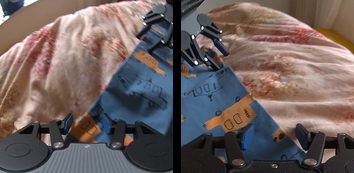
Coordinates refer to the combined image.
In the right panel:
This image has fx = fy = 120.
How far is it from pixel 303,13 over to the pink floral bedspread at pixel 306,75? (Unit: cm) No need to be exact. I get 193 cm.
Give an estimate of the distance between pixel 307,47 and pixel 271,170. (Unit: cm) No need to be exact. I'd say 27 cm.
depth from camera for pixel 307,47
(Unit: cm) No need to be exact. I'd estimate 27 cm.
